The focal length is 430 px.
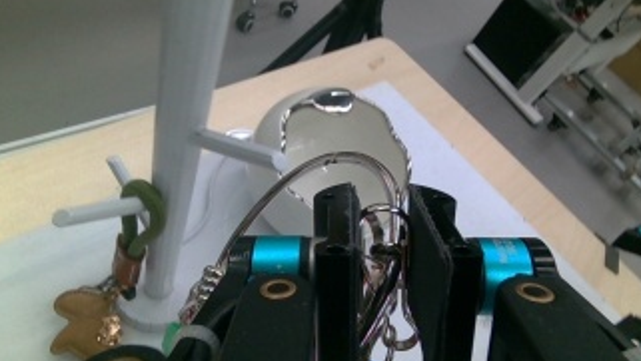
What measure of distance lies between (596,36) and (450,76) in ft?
1.909

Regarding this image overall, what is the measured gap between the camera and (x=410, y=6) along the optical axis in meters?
2.160

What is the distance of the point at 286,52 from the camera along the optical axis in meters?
1.408

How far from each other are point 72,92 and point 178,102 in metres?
1.171

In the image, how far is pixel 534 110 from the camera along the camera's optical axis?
76.23 inches

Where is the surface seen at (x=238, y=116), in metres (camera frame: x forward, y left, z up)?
(0.482, 0.089, 0.070)

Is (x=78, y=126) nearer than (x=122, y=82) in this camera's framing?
Yes

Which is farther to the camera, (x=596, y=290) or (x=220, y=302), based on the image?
(x=596, y=290)

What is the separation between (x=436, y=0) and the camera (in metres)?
2.321

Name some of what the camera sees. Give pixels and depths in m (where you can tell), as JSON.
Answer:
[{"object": "post", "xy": [182, 112], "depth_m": 0.164}, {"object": "wire key ring", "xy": [376, 256]}, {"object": "gold charm", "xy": [82, 322], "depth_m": 0.280}]

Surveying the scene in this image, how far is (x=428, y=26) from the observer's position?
2101 mm

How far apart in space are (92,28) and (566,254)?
1358 mm

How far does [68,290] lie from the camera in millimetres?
302

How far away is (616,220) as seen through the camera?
172.6 centimetres

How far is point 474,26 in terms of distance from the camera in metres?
2.310

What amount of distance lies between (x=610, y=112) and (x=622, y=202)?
0.730m

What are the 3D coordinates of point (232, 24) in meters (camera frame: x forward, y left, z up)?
(1.556, 0.306, 0.546)

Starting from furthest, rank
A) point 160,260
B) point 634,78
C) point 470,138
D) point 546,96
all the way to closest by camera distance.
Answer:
point 634,78
point 546,96
point 470,138
point 160,260
